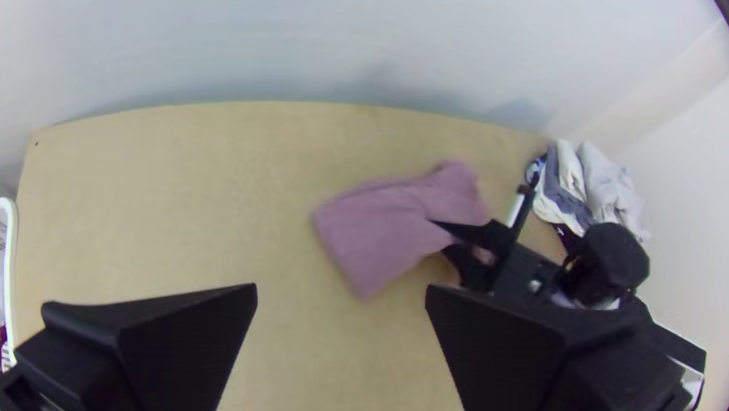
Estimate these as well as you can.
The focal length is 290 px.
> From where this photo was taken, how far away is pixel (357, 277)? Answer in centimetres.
I'd say 35.0 centimetres.
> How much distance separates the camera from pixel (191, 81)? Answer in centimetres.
I'd estimate 32.9 centimetres.
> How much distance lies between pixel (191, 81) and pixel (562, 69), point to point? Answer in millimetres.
About 732 millimetres.
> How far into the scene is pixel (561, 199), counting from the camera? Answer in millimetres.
Roughly 494 millimetres.
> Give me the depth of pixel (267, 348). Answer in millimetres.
I'd say 282 millimetres.
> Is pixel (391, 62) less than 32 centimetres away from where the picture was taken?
No.
